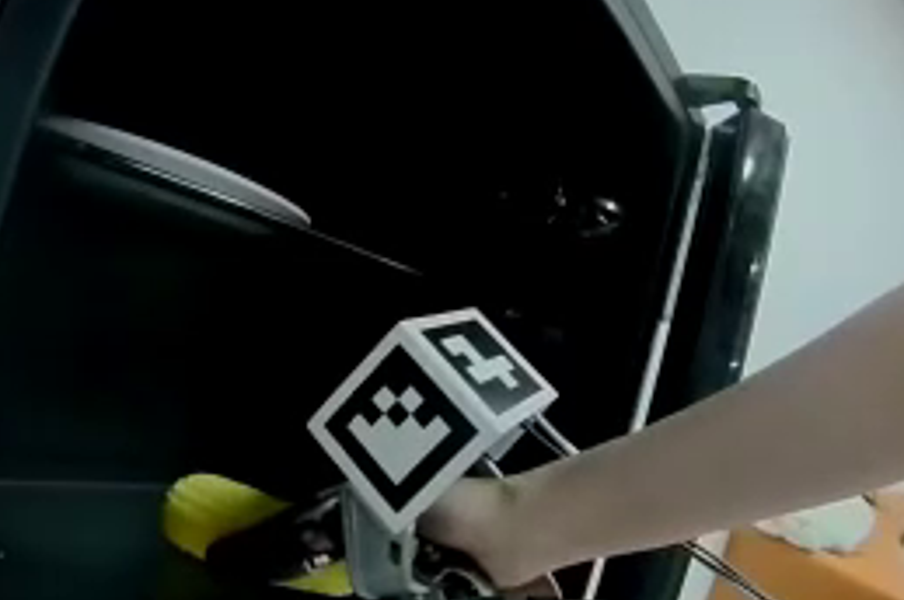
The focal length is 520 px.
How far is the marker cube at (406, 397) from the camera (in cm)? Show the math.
True span ≈ 6.3 cm
Endpoints: (366, 357), (472, 463)
Apparent span = √((472 − 366)² + (463 − 357)²) = 150 px
Depth = focal length × true span ÷ apparent span = 520 × 6.3 ÷ 150 = 21.8 cm
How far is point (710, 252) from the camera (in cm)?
33.7
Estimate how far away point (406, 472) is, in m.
0.209
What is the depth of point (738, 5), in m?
1.225
